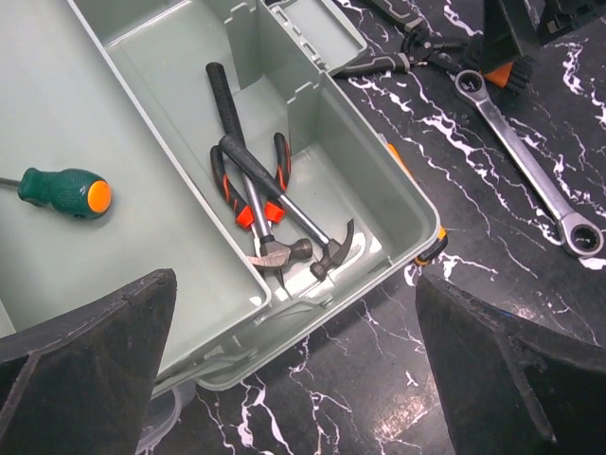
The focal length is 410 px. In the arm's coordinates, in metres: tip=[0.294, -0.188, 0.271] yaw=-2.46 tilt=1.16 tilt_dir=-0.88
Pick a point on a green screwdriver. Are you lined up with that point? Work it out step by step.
Green screwdriver: pixel (58, 191)
Spot straight below the gripper: (301, 314)
Gap right in the picture ≈ -0.164 m
Gap up in the picture ≈ 0.076 m
Picture right, in the arm's axes = (cos(yaw), sin(yaw)) = (cos(-2.46), sin(-2.46)) = (-0.777, -0.630)
Picture up, in the arm's axes = (-sin(yaw), cos(yaw)) = (0.630, -0.777)
Move = gap right · picture right + gap up · picture up = -0.164 · (-0.777, -0.630) + 0.076 · (0.630, -0.777) = (0.175, 0.044) m
Goal = tip + move = (0.294, -0.188) + (0.175, 0.044) = (0.469, -0.144) m
Distance to move = √(0.175² + 0.044²) = 0.180 m
Lined up (within 0.02 m)? 0.180 ≥ 0.02, so no
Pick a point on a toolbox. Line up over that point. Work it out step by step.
Toolbox: pixel (142, 114)
Spot straight below the gripper: (301, 314)
Gap right in the picture ≈ -0.105 m
Gap up in the picture ≈ 0.125 m
Picture right, in the arm's axes = (cos(yaw), sin(yaw)) = (cos(-2.46), sin(-2.46)) = (-0.777, -0.630)
Picture up, in the arm's axes = (-sin(yaw), cos(yaw)) = (0.630, -0.777)
Move = gap right · picture right + gap up · picture up = -0.105 · (-0.777, -0.630) + 0.125 · (0.630, -0.777) = (0.160, -0.031) m
Goal = tip + move = (0.294, -0.188) + (0.160, -0.031) = (0.454, -0.219) m
Distance to move = √(0.160² + (-0.031)²) = 0.163 m
Lined up before the move (within 0.02 m)? 0.163 ≥ 0.02, so no
